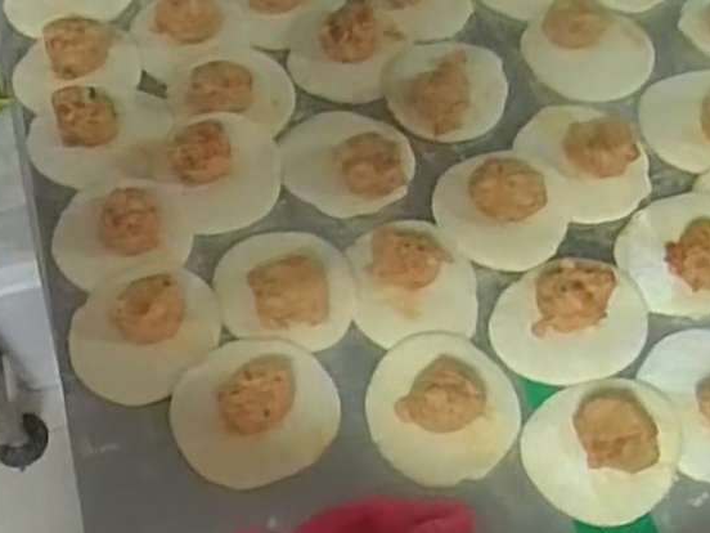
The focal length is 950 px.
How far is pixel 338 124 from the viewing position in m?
0.641

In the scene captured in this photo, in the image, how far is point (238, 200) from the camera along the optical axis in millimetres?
637

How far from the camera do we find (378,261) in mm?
573

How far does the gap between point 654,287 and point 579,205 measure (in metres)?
0.069

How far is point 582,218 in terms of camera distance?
2.006ft

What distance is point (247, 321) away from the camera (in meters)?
0.578

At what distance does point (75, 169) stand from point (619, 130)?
36.1 cm

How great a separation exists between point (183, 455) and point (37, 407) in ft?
2.797

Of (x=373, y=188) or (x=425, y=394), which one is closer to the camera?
(x=425, y=394)

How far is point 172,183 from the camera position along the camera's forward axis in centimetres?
62.2

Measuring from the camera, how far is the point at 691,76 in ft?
2.152

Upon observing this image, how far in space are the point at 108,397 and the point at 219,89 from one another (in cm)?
21.7

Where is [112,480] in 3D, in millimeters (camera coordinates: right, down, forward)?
(-140, 124, 540)

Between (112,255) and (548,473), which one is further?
(112,255)

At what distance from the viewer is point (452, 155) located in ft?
2.105

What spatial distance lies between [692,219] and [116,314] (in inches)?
14.21

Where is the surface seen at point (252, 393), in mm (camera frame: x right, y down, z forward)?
(-57, 71, 529)

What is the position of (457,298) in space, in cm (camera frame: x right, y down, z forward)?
(6.2, 1.9, 58.0)

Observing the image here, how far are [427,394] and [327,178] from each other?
0.531 feet

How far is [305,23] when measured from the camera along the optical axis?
2.249ft
